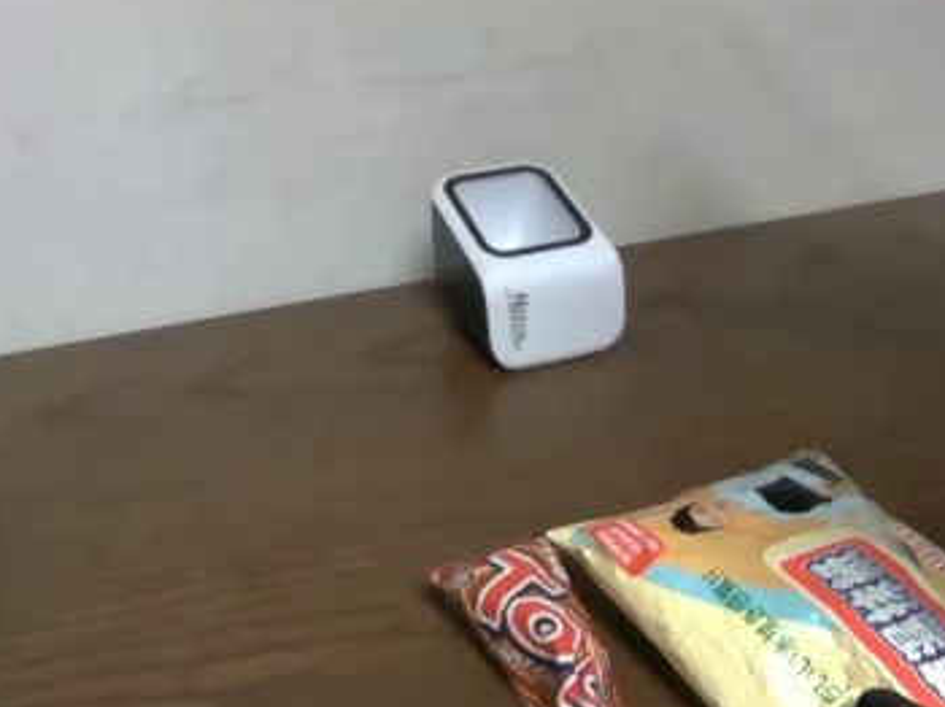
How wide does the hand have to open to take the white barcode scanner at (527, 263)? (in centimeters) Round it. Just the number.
11
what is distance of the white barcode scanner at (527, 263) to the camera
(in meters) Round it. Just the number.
0.50
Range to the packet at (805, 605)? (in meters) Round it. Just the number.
0.28
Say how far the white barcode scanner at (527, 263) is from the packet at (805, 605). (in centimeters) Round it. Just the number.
27
